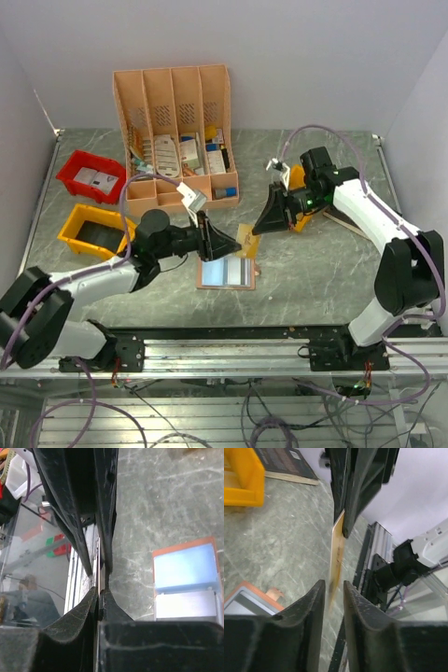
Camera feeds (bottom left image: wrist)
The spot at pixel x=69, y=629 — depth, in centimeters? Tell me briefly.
From the viewpoint of this photo, the spot at pixel x=69, y=629 is 7.7 centimeters away.
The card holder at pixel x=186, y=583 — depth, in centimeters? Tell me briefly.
From the viewpoint of this photo, the card holder at pixel x=186, y=583 is 31.9 centimeters away.
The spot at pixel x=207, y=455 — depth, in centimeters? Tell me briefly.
From the viewpoint of this photo, the spot at pixel x=207, y=455 is 39.2 centimeters away.
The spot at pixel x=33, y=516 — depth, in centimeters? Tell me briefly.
From the viewpoint of this photo, the spot at pixel x=33, y=516 is 77.4 centimeters away.
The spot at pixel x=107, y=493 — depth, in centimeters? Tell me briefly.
From the viewpoint of this photo, the spot at pixel x=107, y=493 is 17.5 centimeters away.
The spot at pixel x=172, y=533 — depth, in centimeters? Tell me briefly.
From the viewpoint of this photo, the spot at pixel x=172, y=533 is 37.9 centimeters away.
